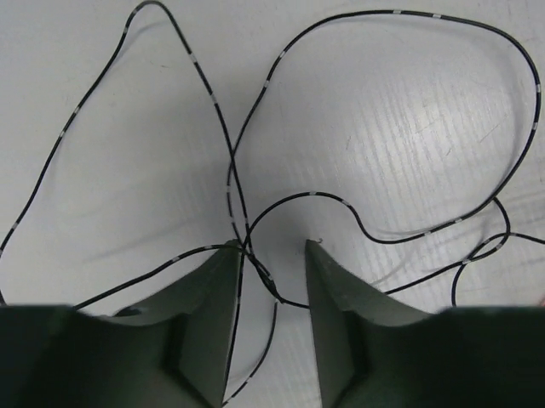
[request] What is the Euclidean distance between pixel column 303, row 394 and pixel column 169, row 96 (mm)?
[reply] They're about 154 millimetres apart.
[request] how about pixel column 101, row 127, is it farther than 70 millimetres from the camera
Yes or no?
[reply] yes
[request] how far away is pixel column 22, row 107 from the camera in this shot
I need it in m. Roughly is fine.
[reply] It's about 0.16 metres away.
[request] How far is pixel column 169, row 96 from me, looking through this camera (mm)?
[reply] I'd say 148 millimetres.
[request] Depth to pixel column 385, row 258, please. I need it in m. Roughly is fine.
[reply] Close to 0.14 metres.
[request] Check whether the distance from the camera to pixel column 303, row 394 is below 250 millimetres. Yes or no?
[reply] yes
